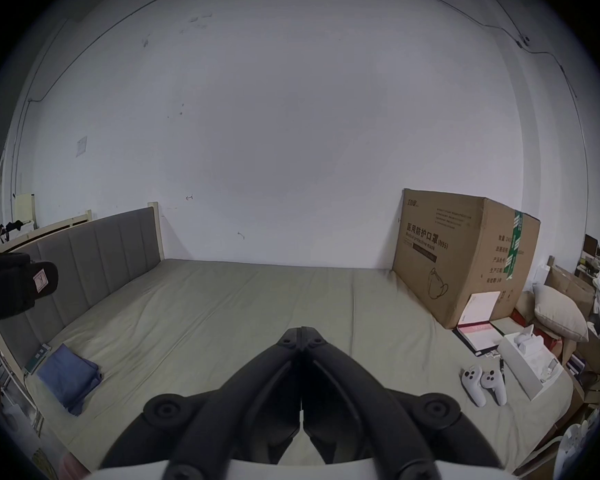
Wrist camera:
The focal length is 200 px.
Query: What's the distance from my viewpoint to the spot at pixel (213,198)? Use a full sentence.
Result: Measured from the camera, the spot at pixel (213,198) is 104.8 cm away.
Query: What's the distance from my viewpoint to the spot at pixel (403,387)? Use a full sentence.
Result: Measured from the camera, the spot at pixel (403,387) is 34.8 cm away.
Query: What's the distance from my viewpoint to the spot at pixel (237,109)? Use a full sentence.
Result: Measured from the camera, the spot at pixel (237,109) is 91.2 cm away.
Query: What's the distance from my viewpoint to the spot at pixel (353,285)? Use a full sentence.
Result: Measured from the camera, the spot at pixel (353,285) is 90.3 cm away.
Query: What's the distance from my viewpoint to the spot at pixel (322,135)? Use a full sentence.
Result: Measured from the camera, the spot at pixel (322,135) is 95.4 cm away.
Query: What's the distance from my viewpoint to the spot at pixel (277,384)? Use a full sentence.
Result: Measured from the camera, the spot at pixel (277,384) is 5.8 cm away.
